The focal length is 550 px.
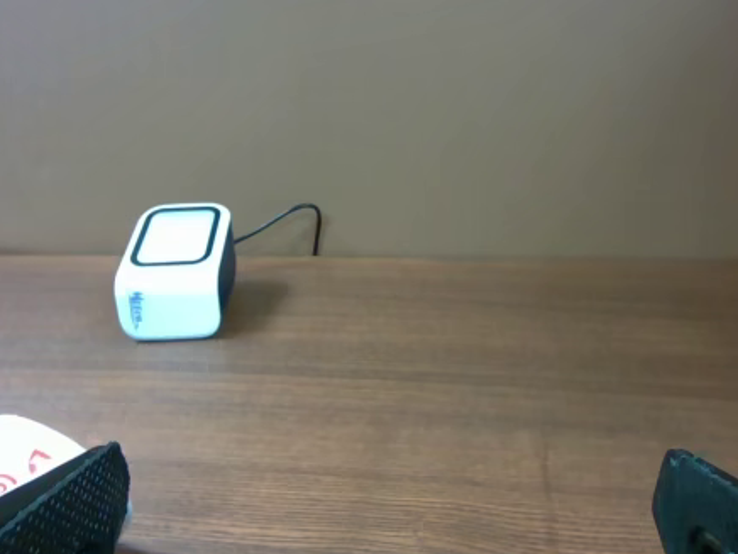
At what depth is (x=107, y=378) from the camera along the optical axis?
17.56 inches

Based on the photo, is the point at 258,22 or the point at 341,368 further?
the point at 258,22

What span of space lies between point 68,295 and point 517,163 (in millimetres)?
490

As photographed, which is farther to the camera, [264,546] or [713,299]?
[713,299]

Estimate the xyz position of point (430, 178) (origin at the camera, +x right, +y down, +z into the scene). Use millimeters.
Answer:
(67, -106, 590)

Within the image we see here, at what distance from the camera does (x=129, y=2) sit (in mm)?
547

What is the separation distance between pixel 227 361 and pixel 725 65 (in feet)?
1.744

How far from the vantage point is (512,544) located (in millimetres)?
291

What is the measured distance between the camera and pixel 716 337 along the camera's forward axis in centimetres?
45.6

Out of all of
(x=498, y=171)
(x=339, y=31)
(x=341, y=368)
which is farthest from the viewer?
(x=498, y=171)

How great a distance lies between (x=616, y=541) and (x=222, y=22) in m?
0.545

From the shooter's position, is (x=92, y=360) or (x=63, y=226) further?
(x=63, y=226)

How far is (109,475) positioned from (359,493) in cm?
25.9

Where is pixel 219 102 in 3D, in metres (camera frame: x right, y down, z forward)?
(-0.157, -0.183, 0.581)

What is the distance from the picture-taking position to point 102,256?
0.675 meters

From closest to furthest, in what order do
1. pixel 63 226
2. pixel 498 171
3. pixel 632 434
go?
pixel 632 434, pixel 498 171, pixel 63 226

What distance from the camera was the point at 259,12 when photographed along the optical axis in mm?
535

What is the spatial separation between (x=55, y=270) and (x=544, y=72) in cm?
57.9

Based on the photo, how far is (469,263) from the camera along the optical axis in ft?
1.998

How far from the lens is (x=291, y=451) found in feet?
1.189

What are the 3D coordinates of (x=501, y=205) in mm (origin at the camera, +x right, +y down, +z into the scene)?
(145, -77, 593)

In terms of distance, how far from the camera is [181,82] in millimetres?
576

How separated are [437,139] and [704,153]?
0.272m
